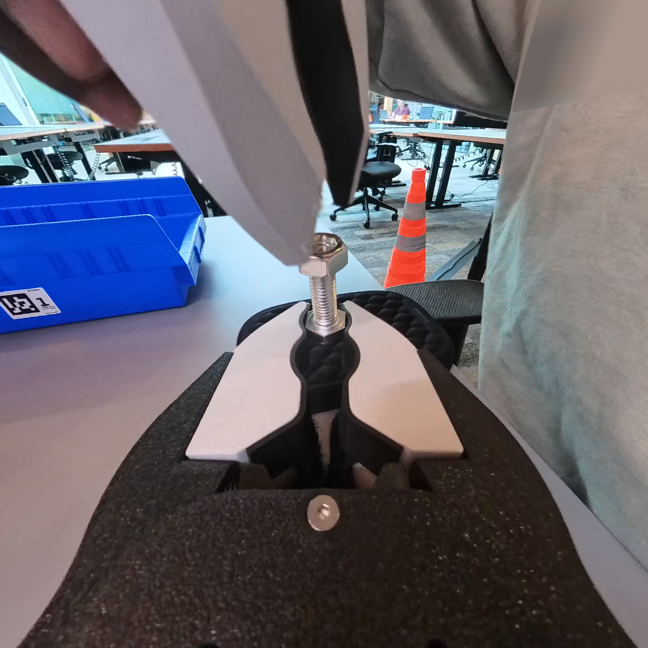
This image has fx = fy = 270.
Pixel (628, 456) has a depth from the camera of 13.4 centimeters.
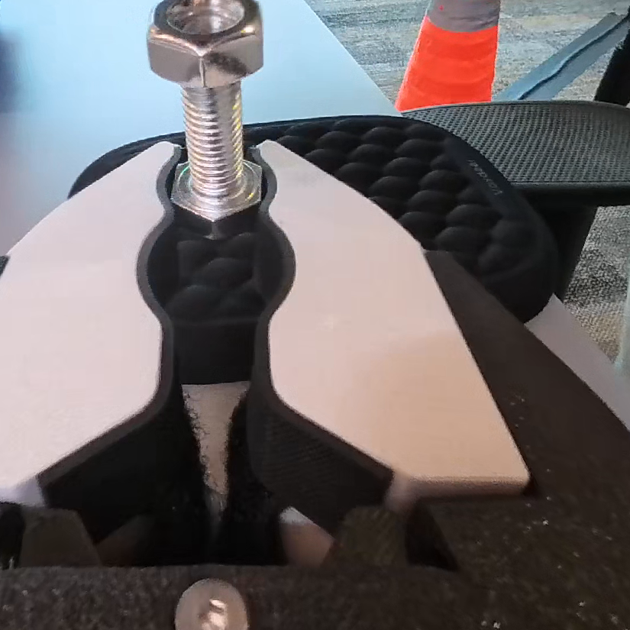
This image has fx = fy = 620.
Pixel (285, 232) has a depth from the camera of 9.8 centimeters.
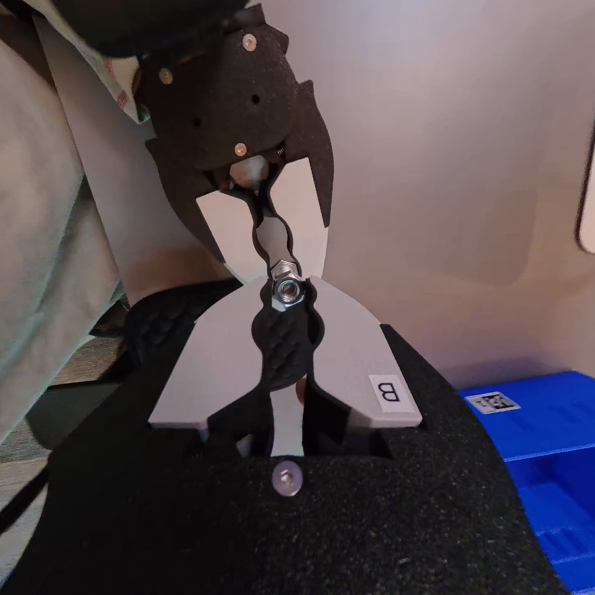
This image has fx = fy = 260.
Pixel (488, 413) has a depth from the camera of 28.0 centimeters.
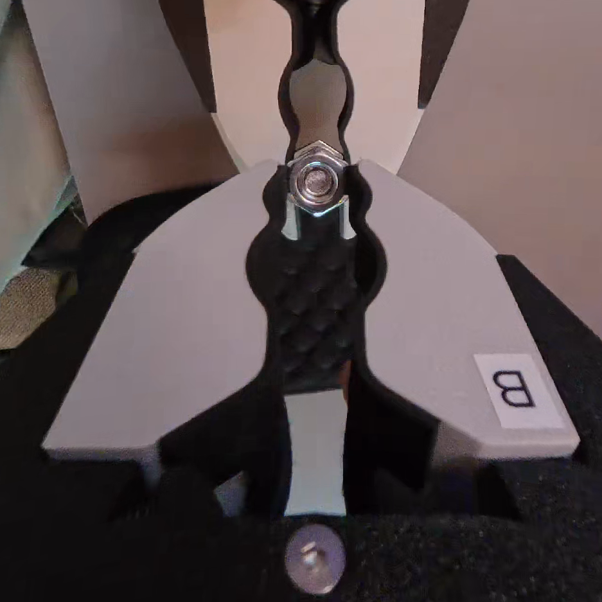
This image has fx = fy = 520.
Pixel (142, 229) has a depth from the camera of 27.0 centimeters.
